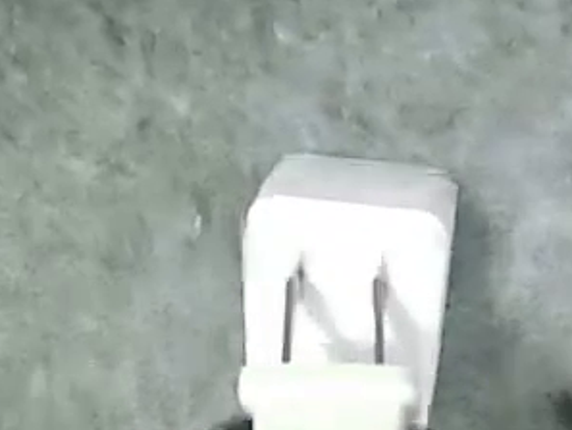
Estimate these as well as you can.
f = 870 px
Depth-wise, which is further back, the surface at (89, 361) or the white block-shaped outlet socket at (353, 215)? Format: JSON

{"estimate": "surface at (89, 361)"}

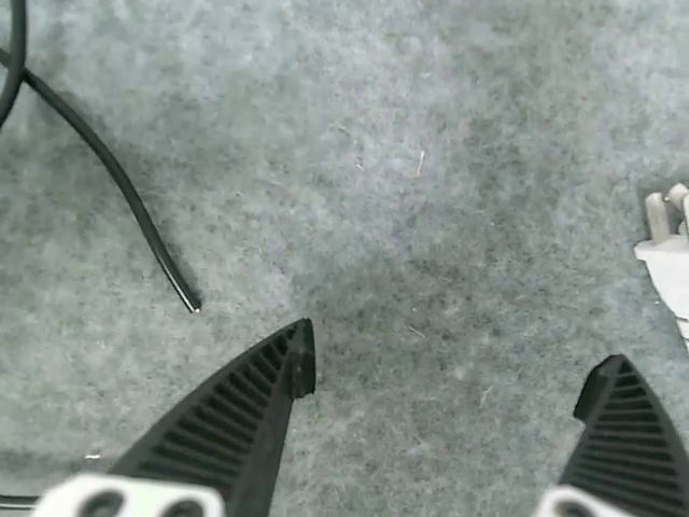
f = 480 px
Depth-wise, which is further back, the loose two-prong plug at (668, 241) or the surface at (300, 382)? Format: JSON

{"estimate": "loose two-prong plug at (668, 241)"}

